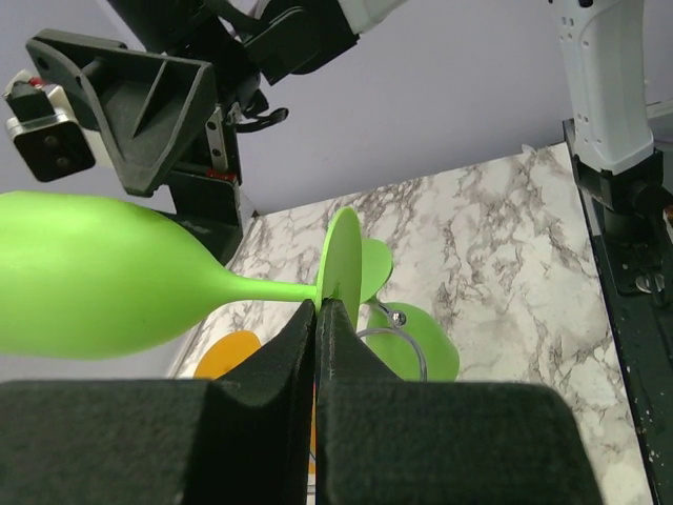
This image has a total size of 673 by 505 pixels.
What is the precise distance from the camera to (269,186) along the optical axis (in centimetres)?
104.3

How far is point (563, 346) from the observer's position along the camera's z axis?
48.9 cm

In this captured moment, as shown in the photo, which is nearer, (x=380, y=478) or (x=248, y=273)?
(x=380, y=478)

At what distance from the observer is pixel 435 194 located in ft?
2.63

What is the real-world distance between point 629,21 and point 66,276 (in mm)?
449

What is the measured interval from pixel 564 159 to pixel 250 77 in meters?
0.59

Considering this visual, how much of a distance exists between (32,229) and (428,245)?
61.0 centimetres

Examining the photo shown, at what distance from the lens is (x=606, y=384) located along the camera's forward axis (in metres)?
0.44

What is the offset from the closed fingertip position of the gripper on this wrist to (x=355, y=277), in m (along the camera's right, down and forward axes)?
(0.014, -0.010, 0.036)

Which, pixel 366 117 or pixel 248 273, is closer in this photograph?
pixel 366 117

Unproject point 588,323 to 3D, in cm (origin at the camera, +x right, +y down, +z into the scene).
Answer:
(30.0, 7.9, 49.4)

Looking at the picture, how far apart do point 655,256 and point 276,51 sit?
50.4 cm

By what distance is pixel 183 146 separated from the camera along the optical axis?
0.652 feet

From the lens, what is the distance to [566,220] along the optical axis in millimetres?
614

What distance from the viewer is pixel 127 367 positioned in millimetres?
732

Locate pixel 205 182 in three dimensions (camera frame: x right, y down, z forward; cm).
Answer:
(-9.0, -5.1, 27.6)

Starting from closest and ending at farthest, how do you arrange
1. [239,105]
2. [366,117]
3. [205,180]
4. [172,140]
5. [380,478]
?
[380,478], [172,140], [205,180], [239,105], [366,117]

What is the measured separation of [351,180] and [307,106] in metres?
0.20

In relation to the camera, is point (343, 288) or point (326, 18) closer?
point (343, 288)

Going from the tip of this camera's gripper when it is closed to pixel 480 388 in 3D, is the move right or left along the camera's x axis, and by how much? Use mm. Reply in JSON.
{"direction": "right", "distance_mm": 18}

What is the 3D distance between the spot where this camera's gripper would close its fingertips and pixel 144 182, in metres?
0.10

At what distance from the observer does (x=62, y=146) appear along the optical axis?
0.931 ft

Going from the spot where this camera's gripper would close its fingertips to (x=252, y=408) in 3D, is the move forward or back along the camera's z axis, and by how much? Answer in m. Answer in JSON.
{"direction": "back", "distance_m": 0.108}

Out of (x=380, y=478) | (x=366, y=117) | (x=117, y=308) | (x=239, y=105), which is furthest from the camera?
(x=366, y=117)

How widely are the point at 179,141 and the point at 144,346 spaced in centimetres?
9.6

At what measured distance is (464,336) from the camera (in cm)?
55.8

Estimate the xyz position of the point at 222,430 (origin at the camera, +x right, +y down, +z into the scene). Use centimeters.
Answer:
(-1.0, 1.5, 3.6)
